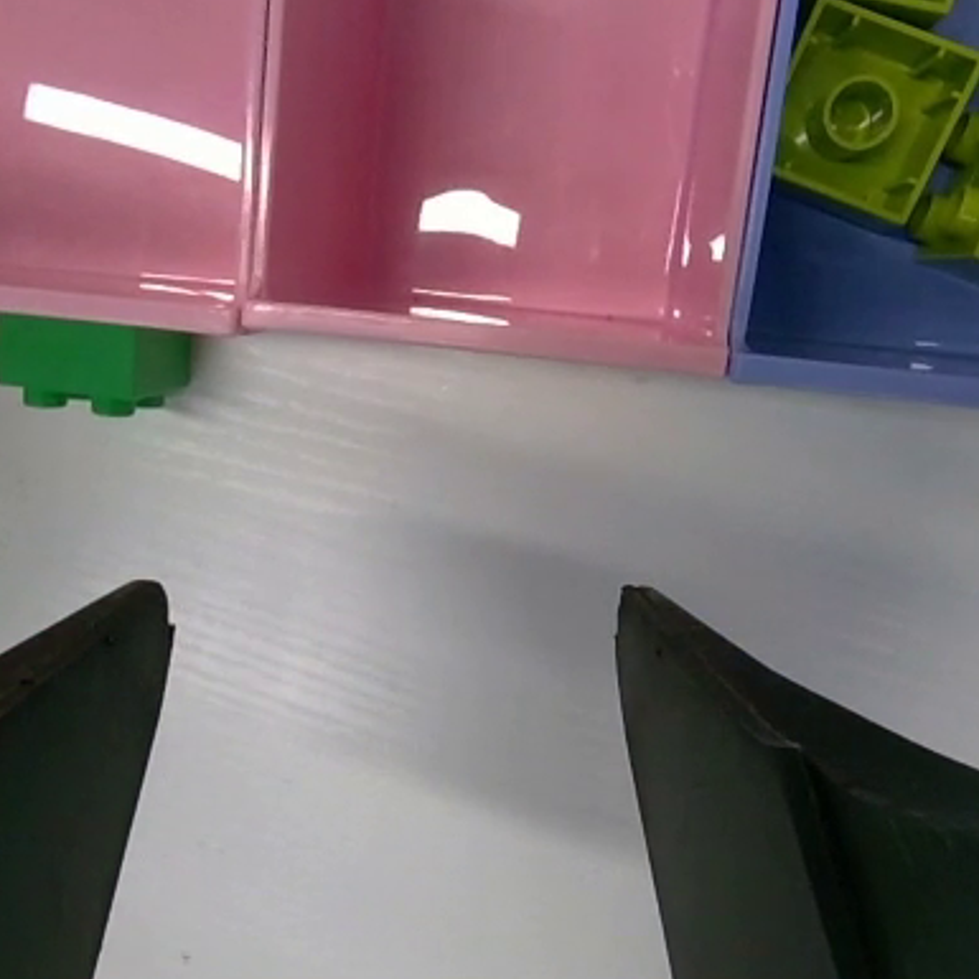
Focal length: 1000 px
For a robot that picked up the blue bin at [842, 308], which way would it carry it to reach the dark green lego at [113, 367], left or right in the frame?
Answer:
Left.
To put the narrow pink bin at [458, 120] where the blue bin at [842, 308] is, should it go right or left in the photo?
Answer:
Right.
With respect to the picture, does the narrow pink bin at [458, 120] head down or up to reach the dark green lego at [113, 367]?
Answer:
Down.
